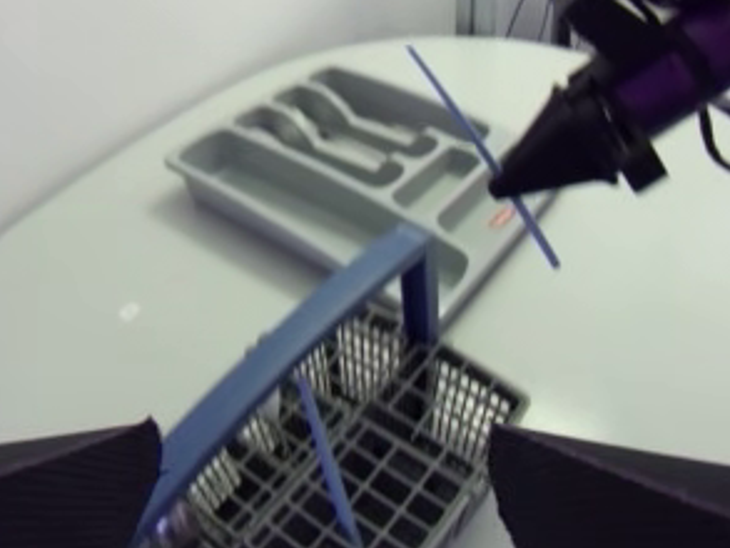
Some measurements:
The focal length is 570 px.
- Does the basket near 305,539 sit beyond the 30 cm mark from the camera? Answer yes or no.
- no
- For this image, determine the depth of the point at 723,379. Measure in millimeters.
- 425 mm
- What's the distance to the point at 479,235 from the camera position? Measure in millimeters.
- 558 mm
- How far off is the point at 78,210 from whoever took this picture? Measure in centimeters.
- 63 cm
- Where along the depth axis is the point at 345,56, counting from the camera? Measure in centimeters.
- 89 cm
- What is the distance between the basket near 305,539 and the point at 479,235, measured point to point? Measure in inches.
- 15 in
